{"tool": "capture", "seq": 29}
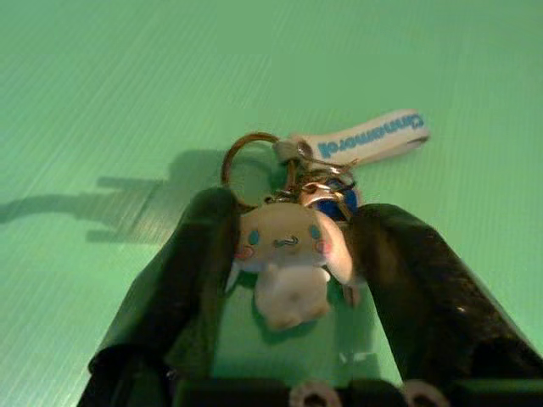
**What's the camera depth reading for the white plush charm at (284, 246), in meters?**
0.095

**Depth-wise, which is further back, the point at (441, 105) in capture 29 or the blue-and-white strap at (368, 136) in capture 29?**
point at (441, 105) in capture 29

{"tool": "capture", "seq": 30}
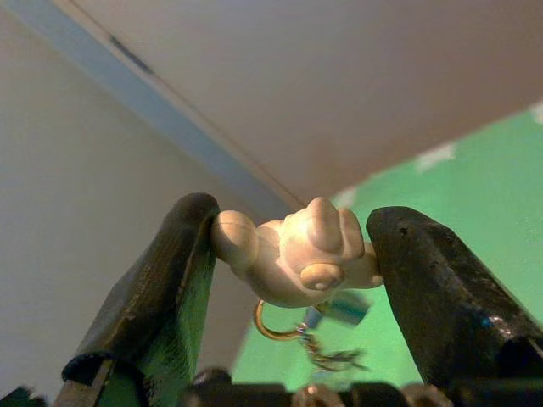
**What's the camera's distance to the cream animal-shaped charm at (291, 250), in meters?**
0.092

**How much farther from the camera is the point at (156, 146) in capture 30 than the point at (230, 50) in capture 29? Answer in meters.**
0.786

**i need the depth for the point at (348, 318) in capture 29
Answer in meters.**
0.104

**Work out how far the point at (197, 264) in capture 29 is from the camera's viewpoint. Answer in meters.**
0.067

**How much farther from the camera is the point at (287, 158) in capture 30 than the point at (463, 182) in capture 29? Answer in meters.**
0.788

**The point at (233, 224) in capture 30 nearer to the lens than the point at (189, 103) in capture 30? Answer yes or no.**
Yes.

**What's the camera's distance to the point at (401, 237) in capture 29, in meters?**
0.075

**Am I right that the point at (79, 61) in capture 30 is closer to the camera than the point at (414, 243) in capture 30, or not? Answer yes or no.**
No.

